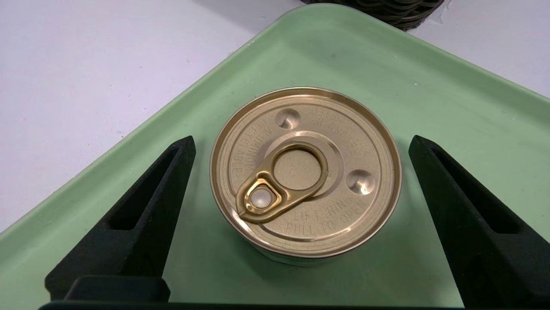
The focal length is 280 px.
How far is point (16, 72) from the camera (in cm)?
17.7
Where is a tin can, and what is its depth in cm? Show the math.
Location: (306, 164)
Endpoints: (241, 108), (370, 237)
Apparent size = sqrt((370 - 241)^2 + (237 - 108)^2) = 182 px
Physical size ≈ 6.5 cm
Distance = focal length * physical size / apparent size = 280 * 6.5 / 182 = 10.0 cm
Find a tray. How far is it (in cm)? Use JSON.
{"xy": [327, 48], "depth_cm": 17.4}
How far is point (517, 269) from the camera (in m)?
0.060
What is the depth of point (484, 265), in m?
0.069
